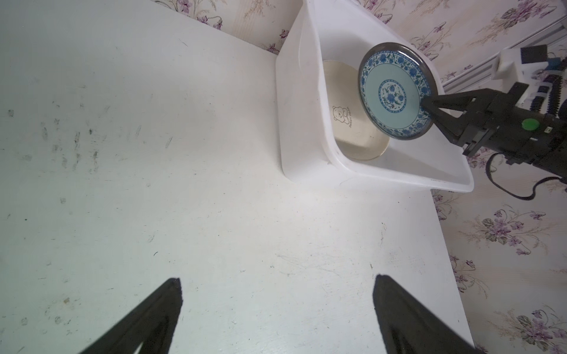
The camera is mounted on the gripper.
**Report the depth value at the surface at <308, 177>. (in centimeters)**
The surface at <308, 177> sits about 30.9 cm away.

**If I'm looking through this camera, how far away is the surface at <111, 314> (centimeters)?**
Maybe 20.4 cm.

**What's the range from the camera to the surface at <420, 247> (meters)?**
Somewhere near 0.514 m.

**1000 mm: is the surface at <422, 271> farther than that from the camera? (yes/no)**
No

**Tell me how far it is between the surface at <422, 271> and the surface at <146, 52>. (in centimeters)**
roughly 70.6 cm

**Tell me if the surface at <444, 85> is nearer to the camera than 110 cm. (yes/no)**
Yes

